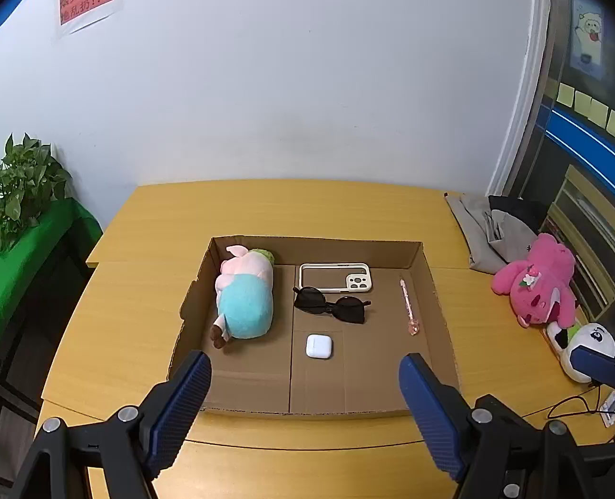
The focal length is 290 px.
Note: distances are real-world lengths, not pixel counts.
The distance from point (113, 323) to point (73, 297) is 0.940 meters.
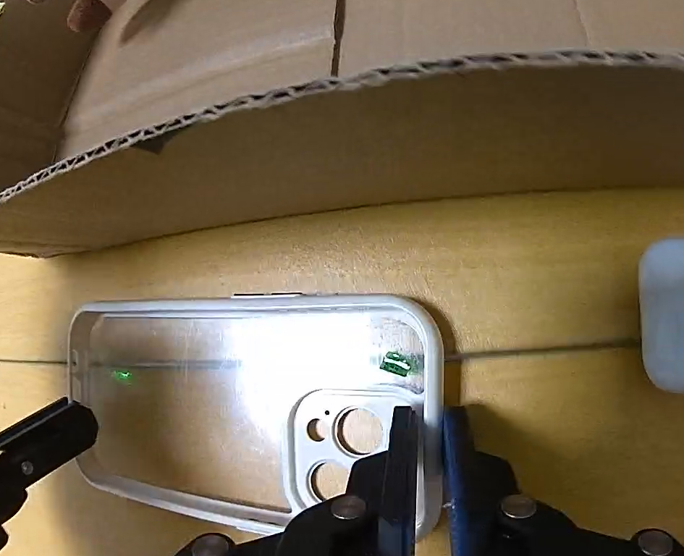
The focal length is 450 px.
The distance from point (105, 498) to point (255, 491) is 0.120 meters.
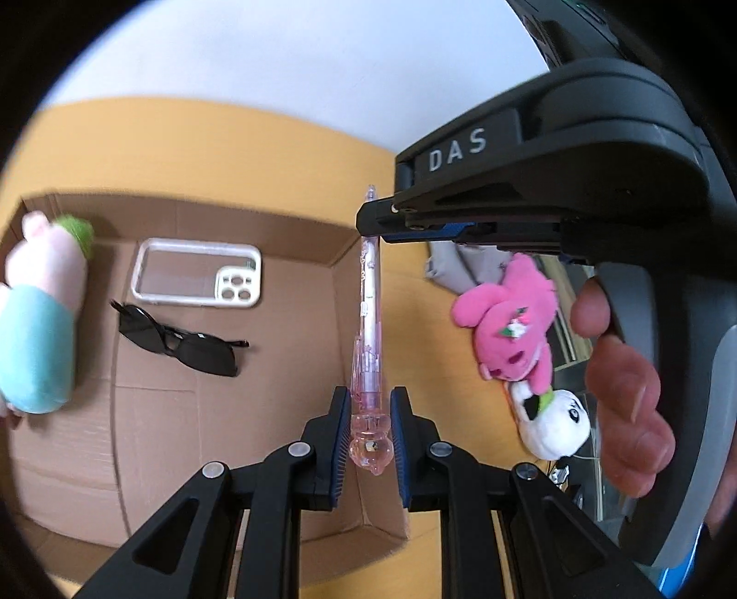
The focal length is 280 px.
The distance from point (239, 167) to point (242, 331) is 0.279 meters.
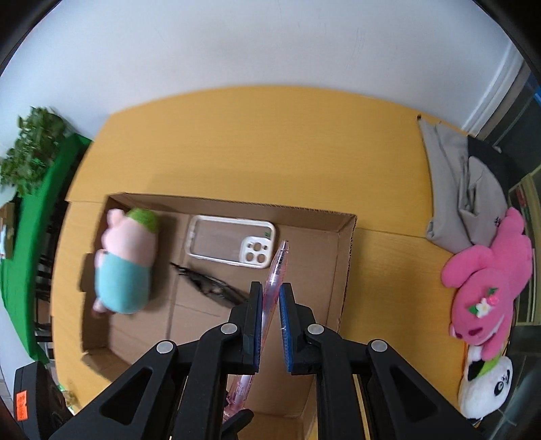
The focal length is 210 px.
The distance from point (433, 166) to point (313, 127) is 0.279 meters.
